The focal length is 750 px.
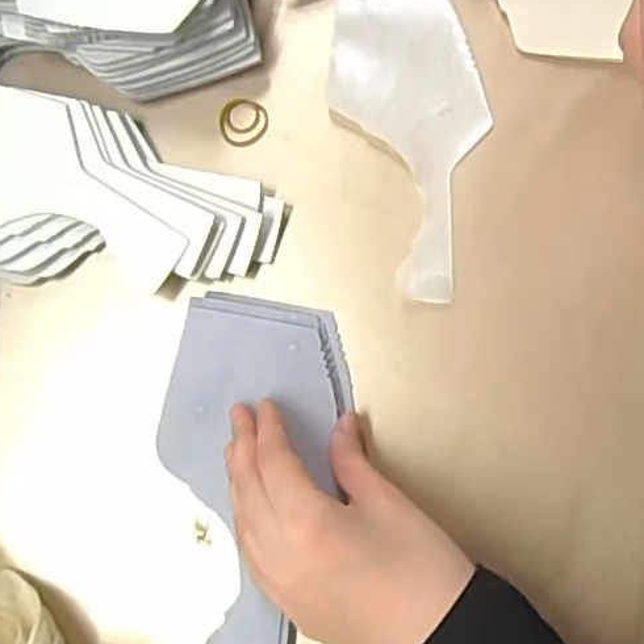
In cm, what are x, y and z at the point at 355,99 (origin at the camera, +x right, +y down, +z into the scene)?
(1.9, -12.2, 40.3)

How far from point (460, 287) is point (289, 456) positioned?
0.412 feet

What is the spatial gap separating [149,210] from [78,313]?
0.225ft

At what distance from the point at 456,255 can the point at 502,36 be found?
129 mm

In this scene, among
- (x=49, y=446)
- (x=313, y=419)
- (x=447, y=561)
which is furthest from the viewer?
(x=49, y=446)

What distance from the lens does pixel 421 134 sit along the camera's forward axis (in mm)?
398

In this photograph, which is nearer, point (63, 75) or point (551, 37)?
point (551, 37)

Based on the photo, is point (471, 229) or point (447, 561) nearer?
point (447, 561)

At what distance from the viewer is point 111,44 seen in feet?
1.295

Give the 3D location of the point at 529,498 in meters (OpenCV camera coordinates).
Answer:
(0.103, 0.087, 0.367)

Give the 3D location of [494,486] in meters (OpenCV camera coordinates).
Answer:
(0.087, 0.082, 0.371)

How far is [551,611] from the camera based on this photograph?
0.356m

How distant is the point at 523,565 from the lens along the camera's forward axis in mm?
362

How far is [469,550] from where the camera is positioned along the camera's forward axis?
0.368 metres

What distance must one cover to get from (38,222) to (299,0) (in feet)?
0.616

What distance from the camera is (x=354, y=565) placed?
0.996ft

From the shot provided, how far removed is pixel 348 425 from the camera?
1.212 feet

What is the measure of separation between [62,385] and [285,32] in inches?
9.06

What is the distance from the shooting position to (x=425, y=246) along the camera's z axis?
0.391m

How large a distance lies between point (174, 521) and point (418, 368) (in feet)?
0.474

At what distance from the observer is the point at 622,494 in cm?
36.5

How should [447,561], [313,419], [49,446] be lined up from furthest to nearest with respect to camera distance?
[49,446]
[313,419]
[447,561]

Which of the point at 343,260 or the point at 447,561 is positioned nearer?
the point at 447,561
